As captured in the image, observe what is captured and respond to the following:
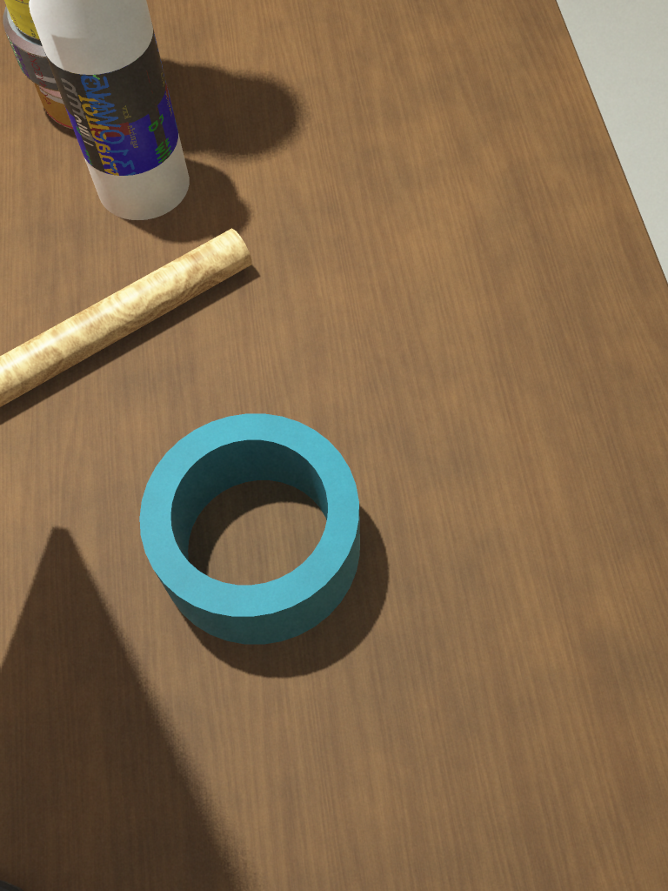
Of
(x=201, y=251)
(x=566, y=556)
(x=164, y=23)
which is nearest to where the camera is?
(x=566, y=556)

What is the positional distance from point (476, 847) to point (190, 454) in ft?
0.747

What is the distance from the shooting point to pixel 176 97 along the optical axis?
2.117 feet

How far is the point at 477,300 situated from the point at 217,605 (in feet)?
0.818

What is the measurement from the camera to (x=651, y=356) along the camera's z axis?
0.537 m

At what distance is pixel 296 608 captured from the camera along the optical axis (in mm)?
433

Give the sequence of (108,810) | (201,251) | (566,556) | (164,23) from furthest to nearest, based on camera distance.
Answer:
(164,23)
(201,251)
(566,556)
(108,810)

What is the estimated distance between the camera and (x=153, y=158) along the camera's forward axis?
1.826 feet

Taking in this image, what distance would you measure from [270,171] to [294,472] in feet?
0.754

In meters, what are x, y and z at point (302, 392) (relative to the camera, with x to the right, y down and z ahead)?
(-0.018, -0.030, 0.534)

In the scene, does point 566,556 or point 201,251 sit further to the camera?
point 201,251

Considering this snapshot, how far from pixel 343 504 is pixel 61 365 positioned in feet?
0.635

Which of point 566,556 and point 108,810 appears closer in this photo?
point 108,810

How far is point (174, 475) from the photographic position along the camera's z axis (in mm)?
460

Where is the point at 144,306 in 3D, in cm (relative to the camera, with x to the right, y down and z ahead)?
(-10.9, -8.0, 54.0)

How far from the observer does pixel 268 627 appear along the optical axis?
445 millimetres

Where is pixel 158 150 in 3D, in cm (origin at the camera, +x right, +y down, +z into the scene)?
(-10.4, -17.6, 55.5)

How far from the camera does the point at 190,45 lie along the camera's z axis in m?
0.668

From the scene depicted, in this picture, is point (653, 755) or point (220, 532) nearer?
point (653, 755)

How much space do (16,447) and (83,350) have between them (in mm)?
67

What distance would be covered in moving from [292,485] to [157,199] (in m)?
0.211

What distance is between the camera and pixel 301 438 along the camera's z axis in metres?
0.467

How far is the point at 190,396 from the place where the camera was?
0.536m
